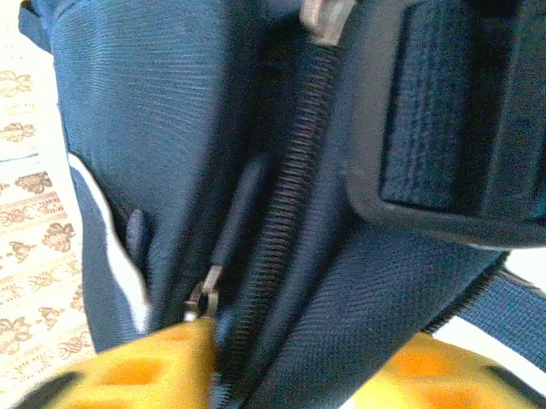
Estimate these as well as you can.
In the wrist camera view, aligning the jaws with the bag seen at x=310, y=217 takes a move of 0.7cm to the right and 3.7cm up.
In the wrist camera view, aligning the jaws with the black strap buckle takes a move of 3.4cm to the right and 4.7cm up.
